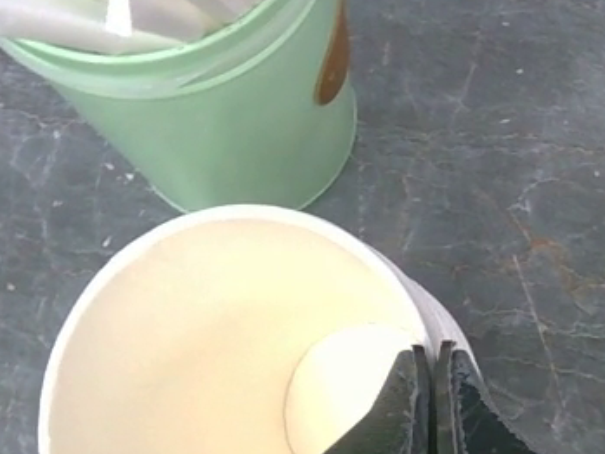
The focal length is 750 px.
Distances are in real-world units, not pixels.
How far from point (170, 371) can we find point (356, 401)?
53mm

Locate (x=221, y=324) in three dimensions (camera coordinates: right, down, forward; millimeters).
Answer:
(-20, 25, 195)

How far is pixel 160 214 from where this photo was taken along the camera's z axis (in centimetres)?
36.4

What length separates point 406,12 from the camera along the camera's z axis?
0.38 metres

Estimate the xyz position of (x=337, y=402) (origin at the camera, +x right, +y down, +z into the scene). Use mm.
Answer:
(10, 50, 213)

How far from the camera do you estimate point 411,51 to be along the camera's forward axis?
14.58 inches

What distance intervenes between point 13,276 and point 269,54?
0.20 metres

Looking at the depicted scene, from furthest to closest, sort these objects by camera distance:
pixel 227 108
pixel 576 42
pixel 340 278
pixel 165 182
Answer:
1. pixel 576 42
2. pixel 165 182
3. pixel 227 108
4. pixel 340 278

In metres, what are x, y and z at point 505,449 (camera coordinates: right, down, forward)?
(0.025, 0.028, 0.089)

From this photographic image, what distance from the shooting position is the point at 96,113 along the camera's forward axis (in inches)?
9.77

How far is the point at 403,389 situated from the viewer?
0.12m

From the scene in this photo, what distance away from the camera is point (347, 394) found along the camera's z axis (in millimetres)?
212

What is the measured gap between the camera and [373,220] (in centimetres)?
35.0

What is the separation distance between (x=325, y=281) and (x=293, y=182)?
143mm

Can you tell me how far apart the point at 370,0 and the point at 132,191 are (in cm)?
14.7

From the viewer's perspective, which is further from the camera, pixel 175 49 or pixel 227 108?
pixel 227 108

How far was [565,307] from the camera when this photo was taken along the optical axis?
12.90 inches

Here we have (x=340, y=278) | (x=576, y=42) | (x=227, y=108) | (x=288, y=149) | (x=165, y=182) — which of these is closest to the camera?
(x=340, y=278)

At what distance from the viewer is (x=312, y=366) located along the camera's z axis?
216 millimetres

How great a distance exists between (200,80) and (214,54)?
0.01 m

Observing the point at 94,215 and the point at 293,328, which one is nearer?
the point at 293,328

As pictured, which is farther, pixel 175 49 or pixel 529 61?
pixel 529 61

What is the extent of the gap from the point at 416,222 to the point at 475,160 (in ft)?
0.14
